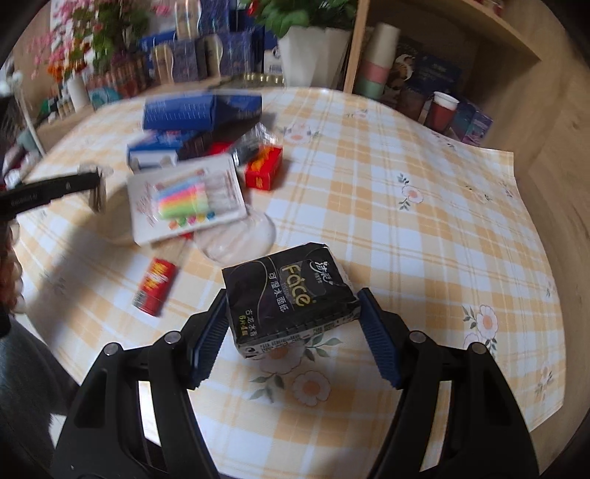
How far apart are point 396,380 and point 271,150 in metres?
0.24

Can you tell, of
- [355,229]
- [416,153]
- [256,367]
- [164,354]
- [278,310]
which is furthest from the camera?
[416,153]

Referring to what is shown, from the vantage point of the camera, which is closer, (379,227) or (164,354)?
(164,354)

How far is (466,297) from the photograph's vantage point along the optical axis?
0.581ft

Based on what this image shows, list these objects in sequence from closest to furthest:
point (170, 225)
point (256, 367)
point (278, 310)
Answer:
1. point (278, 310)
2. point (256, 367)
3. point (170, 225)

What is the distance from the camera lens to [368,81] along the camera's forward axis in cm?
39.6

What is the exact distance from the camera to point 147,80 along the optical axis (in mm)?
583

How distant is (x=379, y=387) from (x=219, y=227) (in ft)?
0.63

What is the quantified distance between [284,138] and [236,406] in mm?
317

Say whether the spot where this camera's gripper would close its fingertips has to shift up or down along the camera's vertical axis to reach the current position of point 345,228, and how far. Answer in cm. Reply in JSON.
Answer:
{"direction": "up", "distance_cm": 4.4}

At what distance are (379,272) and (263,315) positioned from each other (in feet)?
0.41

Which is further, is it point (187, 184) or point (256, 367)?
point (187, 184)

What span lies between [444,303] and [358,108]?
40.3 cm

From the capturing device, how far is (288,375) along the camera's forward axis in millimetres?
136

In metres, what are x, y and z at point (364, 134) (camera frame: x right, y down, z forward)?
(0.114, -0.167, 0.336)

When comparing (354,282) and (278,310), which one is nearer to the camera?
(278,310)

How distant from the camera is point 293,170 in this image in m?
0.26

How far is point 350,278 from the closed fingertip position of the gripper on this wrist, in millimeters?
71

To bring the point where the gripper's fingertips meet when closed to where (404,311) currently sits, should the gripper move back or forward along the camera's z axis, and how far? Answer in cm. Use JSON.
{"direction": "forward", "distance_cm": 3.9}

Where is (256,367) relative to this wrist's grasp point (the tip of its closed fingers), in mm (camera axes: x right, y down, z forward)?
(-28, 55, 8)

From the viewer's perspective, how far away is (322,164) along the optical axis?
27.2 cm

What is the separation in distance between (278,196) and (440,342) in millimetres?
211

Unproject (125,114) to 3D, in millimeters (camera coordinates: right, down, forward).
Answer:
(-417, -301, 380)

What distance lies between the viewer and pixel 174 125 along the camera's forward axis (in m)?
0.22

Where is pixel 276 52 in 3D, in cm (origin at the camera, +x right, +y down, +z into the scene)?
(-5.9, -59.2, 55.2)

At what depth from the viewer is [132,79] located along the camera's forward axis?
50.5 centimetres

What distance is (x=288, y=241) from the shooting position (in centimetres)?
20.1
